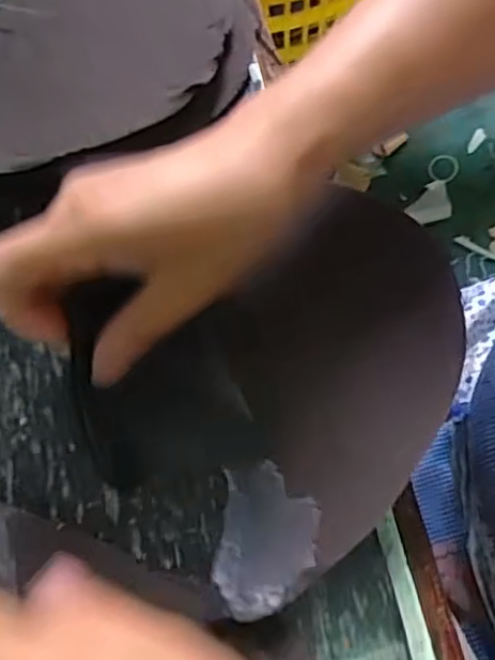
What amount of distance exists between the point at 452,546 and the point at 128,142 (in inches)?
11.96

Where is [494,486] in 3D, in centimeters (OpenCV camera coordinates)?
(13.1, 8.1, 35.8)

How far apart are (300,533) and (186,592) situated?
5.1 cm

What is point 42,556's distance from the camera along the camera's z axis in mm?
295

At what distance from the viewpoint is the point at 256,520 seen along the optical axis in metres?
0.295

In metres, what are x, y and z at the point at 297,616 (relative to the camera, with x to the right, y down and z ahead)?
(0.021, 0.116, 0.286)

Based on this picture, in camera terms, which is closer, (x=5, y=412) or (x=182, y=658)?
(x=182, y=658)

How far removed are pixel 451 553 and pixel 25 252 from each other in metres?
0.315

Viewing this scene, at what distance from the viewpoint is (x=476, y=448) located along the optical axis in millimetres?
381

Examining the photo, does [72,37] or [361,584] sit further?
[72,37]

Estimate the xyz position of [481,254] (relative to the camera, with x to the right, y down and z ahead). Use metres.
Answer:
(0.396, -0.130, 1.121)

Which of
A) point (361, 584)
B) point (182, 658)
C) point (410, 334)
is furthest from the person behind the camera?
point (410, 334)

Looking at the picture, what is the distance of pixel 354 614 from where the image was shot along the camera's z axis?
0.939 feet

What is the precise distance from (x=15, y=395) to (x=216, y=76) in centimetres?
18.4

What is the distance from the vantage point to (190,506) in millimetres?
301

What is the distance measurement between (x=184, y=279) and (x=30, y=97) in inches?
5.75

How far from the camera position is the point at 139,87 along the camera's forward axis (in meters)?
0.335

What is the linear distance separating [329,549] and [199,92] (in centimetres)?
22.5

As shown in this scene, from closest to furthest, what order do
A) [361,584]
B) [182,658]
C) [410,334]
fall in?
[182,658] < [361,584] < [410,334]

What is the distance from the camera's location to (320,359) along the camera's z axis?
318 millimetres

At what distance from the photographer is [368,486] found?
0.295 m

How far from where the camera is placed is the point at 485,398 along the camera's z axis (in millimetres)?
380

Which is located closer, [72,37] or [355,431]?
[355,431]
